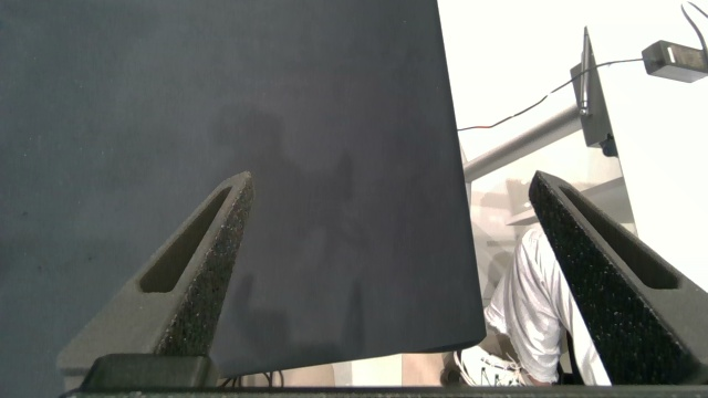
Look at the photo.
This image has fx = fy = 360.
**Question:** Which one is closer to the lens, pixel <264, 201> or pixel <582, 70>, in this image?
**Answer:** pixel <264, 201>

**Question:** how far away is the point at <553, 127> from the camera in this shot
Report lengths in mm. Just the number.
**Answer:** 769

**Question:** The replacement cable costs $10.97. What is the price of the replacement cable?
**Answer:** The replacement cable costs $10.97.

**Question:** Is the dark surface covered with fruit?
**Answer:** No, it has no fruit.

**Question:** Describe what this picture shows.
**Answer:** A gripper's two dark jaws are held open above a bare, dark surface, with white surfaces, cables, white fabric and a patterned shoe visible off to the side.

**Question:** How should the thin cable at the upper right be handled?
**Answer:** Gently, without pulling or snagging it.

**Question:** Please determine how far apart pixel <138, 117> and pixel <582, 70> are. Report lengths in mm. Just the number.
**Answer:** 693

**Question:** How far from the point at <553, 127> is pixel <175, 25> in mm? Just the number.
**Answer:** 731

